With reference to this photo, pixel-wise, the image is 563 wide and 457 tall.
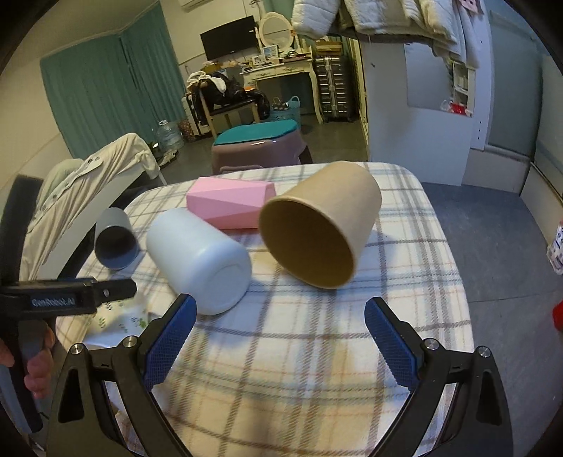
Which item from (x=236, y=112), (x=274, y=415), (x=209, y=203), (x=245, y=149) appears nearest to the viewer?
(x=274, y=415)

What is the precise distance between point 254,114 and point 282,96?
0.875 meters

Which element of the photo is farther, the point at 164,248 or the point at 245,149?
the point at 245,149

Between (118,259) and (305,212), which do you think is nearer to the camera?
(305,212)

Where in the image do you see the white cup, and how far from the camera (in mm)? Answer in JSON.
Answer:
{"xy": [201, 257], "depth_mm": 148}

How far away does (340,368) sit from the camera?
5.16 inches

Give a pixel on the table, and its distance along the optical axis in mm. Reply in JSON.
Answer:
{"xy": [405, 281], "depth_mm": 166}

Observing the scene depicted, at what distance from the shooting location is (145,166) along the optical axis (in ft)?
4.713

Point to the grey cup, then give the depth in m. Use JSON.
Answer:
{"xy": [114, 243], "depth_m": 0.288}

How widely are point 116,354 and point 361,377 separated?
0.148 meters

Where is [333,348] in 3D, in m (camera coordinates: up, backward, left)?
(-0.084, -0.144, -0.039)

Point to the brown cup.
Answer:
(324, 225)

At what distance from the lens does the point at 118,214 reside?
27.4cm

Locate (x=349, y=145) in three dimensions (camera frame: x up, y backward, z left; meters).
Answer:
(0.713, -1.539, -0.531)

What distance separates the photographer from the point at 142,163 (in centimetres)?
140.9

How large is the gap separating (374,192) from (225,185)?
158 millimetres

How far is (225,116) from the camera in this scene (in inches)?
76.25

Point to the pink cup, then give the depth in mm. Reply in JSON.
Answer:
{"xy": [229, 204], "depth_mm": 226}

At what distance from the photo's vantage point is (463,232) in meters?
0.760

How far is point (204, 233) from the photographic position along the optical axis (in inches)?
6.67

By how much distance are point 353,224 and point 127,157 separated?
5.774 ft

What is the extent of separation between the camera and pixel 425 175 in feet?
3.306
